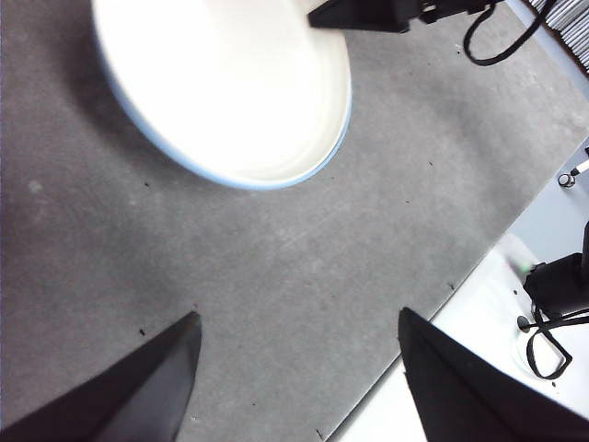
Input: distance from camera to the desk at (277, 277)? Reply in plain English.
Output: The distance between the lens and the desk at (277, 277) is 37.0 cm.
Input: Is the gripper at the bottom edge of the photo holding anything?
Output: No, its two dark fingers are apart with nothing between them.
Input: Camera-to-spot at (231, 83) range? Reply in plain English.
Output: The camera is separated from the spot at (231, 83) by 32.7 cm.
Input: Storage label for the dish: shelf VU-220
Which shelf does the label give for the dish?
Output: The label gives shelf VU-220.
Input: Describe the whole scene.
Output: A pale dish with a blue edge is on a speckled grey surface, and a black device reaches in from the top and overlaps it. Two blurry dark gripper fingers show at the bottom. On the right there is a pale strip past the edge of the surface, with black equipment and a cable.
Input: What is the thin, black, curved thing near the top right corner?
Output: It looks like a cable attached to the black device.
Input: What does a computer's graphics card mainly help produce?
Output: Images on the screen
